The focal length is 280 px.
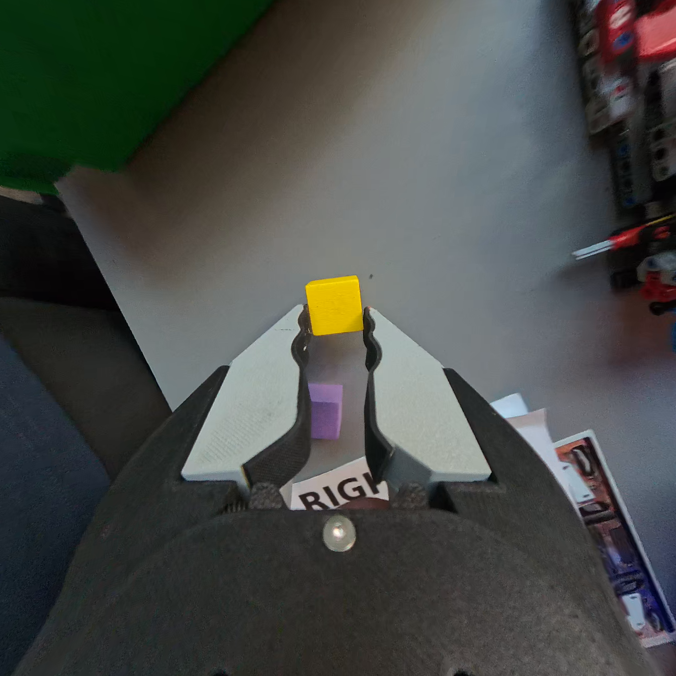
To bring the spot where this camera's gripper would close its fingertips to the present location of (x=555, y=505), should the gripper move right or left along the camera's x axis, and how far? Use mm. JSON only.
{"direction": "right", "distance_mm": 45}

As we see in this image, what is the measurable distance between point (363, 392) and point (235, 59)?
200 mm

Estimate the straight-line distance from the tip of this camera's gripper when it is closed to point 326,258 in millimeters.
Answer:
39

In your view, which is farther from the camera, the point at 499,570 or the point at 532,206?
the point at 532,206

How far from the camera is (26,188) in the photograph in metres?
0.132

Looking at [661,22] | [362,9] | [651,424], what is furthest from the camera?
[651,424]

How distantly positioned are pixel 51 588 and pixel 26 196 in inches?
49.65

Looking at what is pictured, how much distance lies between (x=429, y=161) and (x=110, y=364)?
0.244 m

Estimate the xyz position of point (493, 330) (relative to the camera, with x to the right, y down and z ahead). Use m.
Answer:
(0.095, -0.005, 0.173)

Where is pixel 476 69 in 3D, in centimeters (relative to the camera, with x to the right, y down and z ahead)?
(6.8, -13.3, 14.0)

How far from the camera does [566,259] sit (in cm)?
15.9

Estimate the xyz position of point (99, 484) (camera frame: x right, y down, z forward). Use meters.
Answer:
(-0.145, 0.089, 0.172)

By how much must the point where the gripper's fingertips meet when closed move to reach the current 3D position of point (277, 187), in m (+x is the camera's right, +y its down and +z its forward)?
(-0.034, -0.072, 0.010)

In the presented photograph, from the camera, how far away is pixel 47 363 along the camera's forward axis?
17.0cm

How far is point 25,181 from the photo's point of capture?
0.422ft

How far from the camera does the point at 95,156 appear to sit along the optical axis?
0.471ft

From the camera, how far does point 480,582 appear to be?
1.74 inches

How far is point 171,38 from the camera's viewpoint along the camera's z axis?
0.117m

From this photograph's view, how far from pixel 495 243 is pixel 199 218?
174mm

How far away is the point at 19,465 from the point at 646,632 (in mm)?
434

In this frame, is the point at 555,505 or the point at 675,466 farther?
the point at 675,466

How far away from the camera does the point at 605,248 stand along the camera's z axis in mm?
139

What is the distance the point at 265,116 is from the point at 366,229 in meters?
0.081

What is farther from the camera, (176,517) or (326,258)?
(326,258)

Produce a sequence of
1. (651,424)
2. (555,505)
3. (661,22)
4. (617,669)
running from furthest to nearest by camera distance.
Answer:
(651,424)
(661,22)
(555,505)
(617,669)

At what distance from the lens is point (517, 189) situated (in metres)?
0.152

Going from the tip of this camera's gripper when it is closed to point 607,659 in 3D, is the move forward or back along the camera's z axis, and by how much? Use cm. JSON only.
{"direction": "back", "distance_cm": 11.5}
